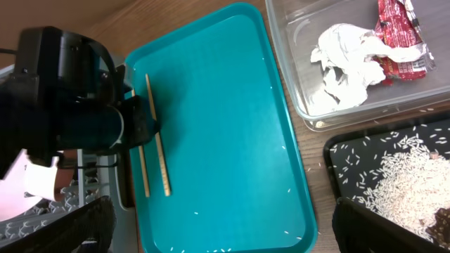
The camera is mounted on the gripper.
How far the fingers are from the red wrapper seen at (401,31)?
32.0 cm, roughly.
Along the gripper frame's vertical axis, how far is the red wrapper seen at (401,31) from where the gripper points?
Move 6.1 cm up.
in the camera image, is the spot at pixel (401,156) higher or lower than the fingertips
In the camera image, the spot at pixel (401,156) appears higher than the fingertips.
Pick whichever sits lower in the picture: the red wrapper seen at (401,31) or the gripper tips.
In the picture, the gripper tips appear lower than the red wrapper seen at (401,31).
